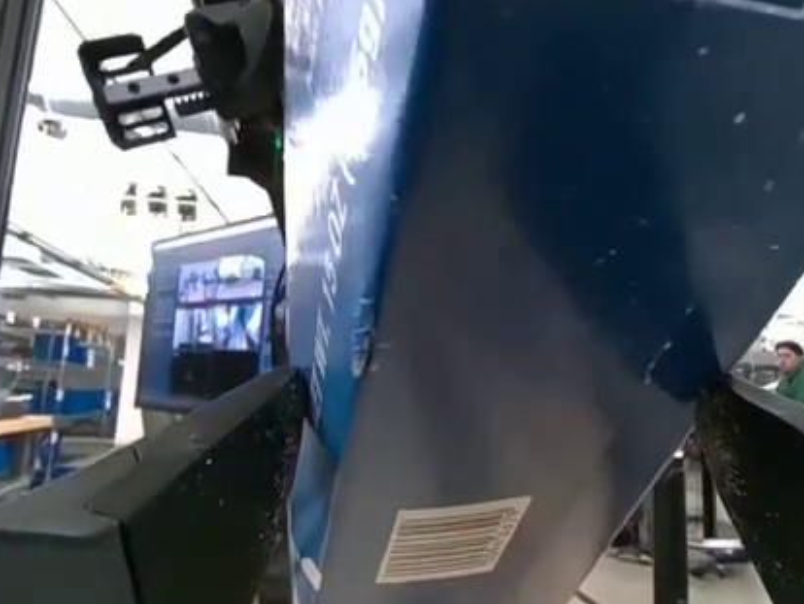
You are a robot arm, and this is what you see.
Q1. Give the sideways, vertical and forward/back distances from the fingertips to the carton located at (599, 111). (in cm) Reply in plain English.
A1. The fingertips need to go 0.5 centimetres right, 5.0 centimetres up and 2.9 centimetres back.

